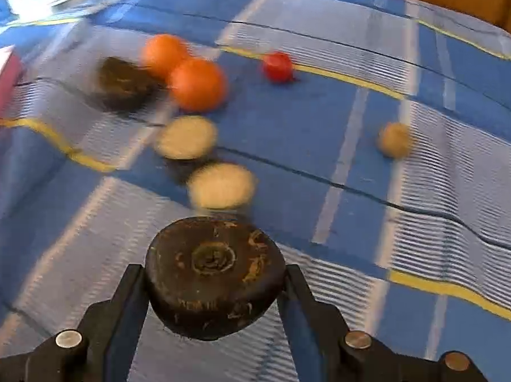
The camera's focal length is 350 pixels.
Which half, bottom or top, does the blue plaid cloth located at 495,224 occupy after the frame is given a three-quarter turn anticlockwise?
Bottom.
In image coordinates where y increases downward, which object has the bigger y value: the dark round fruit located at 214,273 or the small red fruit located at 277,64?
The dark round fruit.
